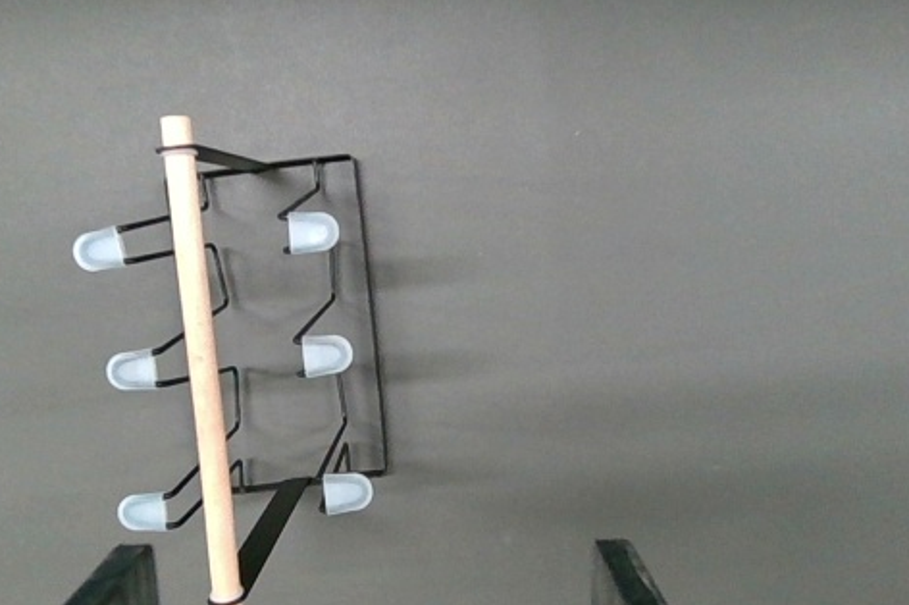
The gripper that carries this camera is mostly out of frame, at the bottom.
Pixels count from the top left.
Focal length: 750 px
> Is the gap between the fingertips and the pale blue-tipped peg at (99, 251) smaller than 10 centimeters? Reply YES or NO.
NO.
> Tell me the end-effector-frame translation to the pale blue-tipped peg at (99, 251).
Left by 15.1 centimeters, up by 7.2 centimeters, forward by 21.2 centimeters.
